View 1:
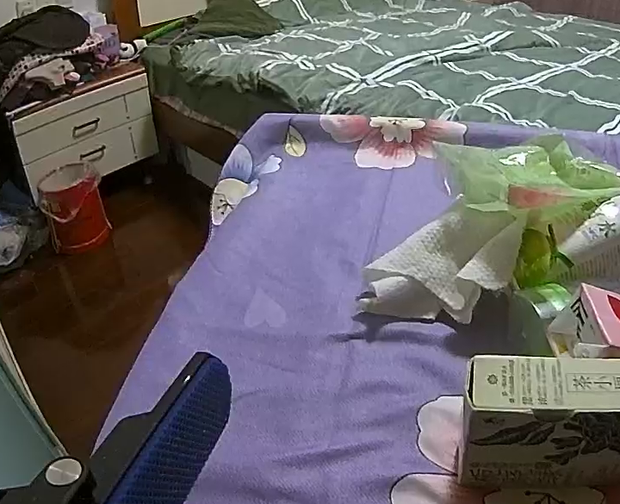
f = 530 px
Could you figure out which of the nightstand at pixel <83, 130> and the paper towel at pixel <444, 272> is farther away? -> the nightstand
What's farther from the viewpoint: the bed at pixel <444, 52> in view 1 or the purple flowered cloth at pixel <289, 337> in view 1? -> the bed
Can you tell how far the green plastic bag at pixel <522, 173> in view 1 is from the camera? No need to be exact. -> about 39 centimeters
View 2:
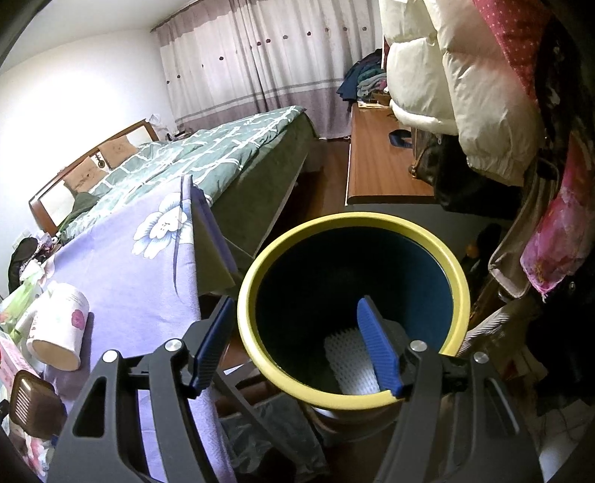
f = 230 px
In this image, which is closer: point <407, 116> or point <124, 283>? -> point <124, 283>
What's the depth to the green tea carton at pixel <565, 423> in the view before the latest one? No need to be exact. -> about 21 centimeters
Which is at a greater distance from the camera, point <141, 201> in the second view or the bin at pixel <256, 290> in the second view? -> point <141, 201> in the second view
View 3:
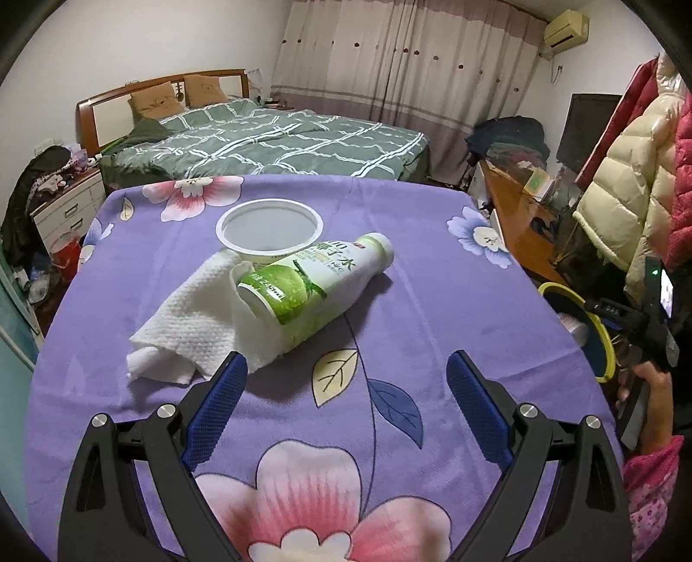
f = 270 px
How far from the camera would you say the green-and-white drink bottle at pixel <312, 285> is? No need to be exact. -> about 18 centimeters
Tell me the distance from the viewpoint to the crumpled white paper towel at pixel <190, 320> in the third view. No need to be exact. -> about 17 centimeters
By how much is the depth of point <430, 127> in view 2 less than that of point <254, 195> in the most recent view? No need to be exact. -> 11 centimeters
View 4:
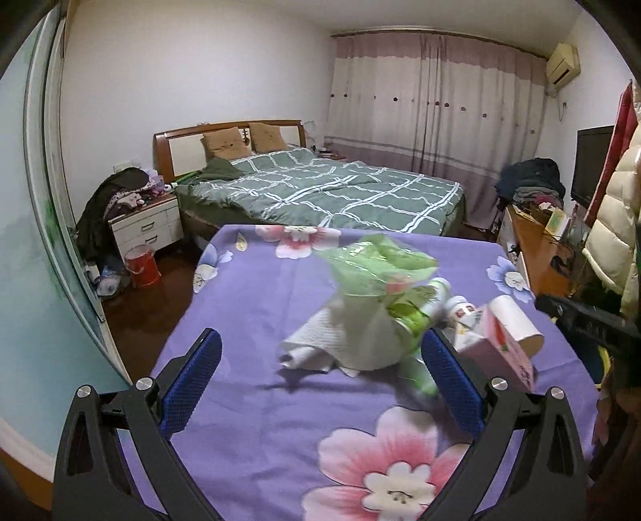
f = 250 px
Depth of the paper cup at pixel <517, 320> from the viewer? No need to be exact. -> about 23 centimeters
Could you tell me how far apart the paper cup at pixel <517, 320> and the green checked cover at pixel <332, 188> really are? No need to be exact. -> about 140 centimeters
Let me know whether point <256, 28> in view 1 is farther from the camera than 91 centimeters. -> yes
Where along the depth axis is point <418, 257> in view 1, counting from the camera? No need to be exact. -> about 39 centimeters
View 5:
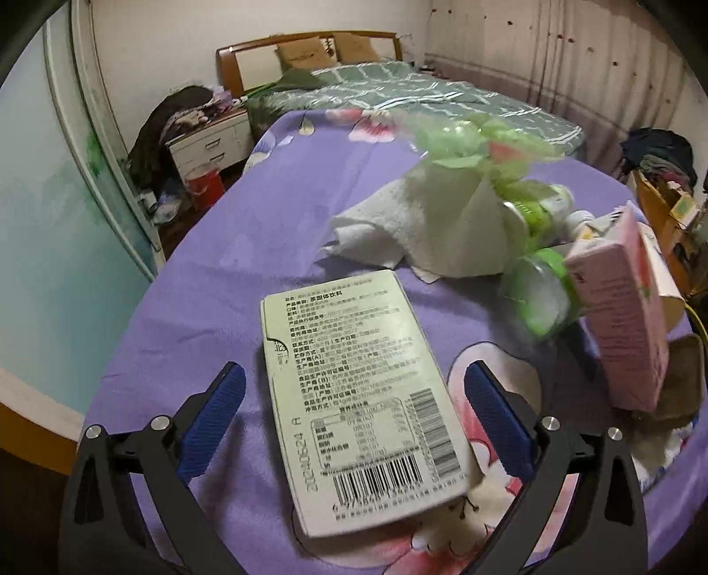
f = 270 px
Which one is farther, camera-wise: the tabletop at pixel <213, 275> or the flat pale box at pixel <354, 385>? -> the tabletop
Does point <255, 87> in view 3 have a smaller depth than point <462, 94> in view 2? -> no
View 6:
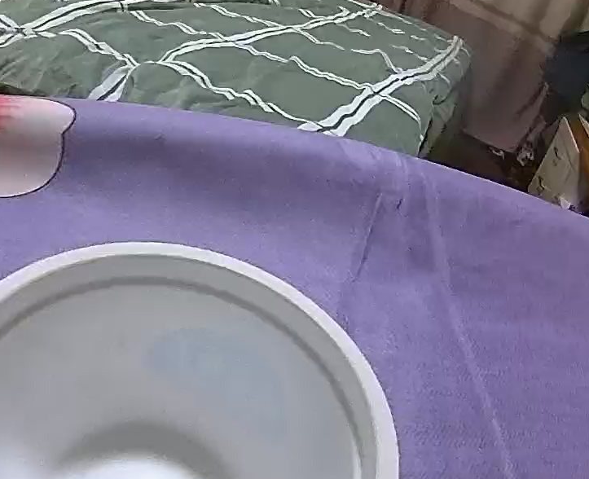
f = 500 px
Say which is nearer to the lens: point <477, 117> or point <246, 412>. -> point <246, 412>
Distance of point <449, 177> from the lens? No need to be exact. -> about 27 centimeters
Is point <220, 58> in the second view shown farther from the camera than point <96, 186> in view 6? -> yes
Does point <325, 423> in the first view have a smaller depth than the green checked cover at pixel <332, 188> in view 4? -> yes
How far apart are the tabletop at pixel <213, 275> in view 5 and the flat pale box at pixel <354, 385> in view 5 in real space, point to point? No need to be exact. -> about 15 centimeters
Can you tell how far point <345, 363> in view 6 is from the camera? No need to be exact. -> about 11 centimeters
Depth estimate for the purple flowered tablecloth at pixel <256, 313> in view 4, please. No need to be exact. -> about 32 centimeters
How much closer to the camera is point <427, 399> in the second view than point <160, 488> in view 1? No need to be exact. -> 4 centimeters
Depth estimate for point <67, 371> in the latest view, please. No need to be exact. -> about 10 centimeters
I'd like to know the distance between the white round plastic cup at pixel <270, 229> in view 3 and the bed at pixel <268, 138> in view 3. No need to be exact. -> about 123 centimeters
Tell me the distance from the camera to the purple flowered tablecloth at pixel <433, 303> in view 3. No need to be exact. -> about 26 centimeters
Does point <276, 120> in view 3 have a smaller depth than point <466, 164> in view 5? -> no
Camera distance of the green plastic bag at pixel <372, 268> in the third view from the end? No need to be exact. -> about 27 centimeters
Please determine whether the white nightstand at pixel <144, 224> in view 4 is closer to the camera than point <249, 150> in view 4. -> yes
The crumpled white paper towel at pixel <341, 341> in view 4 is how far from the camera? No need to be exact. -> about 26 centimeters
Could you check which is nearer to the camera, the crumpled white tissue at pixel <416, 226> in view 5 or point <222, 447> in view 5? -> point <222, 447> in view 5
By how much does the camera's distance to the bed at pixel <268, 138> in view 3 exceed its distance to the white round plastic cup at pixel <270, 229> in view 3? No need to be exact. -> about 95 centimeters
